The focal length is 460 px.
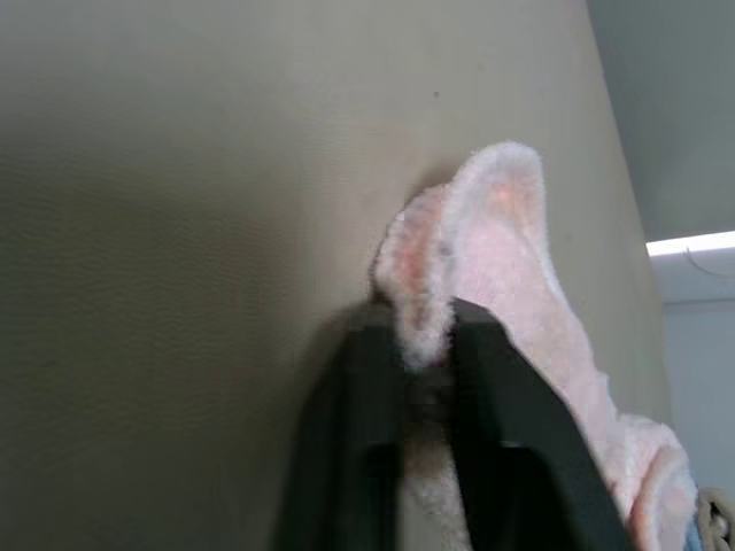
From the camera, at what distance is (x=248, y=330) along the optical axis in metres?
0.077

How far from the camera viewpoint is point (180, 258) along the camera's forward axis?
2.76 inches

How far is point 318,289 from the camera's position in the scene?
0.088 m

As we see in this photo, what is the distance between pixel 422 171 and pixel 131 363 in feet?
0.290

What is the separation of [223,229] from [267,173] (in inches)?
0.57

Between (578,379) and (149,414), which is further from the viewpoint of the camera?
(578,379)

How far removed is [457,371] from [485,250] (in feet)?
0.152

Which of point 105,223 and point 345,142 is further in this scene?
point 345,142

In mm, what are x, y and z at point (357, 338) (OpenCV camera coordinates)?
(-2, 10, 76)

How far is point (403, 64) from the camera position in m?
0.125

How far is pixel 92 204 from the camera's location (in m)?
0.063

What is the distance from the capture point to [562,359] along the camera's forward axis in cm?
14.5

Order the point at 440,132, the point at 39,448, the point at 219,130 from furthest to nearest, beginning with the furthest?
the point at 440,132 > the point at 219,130 > the point at 39,448

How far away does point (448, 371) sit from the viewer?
80 mm

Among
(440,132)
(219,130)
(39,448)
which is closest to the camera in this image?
(39,448)

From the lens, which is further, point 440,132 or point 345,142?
point 440,132

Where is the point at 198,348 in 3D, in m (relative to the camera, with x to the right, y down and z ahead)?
(-0.027, 0.011, 0.071)

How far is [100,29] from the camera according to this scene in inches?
2.59

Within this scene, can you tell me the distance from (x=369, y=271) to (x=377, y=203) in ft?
0.056

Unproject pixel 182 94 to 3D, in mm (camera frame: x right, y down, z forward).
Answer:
(-31, -30, 73)

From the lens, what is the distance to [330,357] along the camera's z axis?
3.39 inches

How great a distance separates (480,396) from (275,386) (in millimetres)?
35
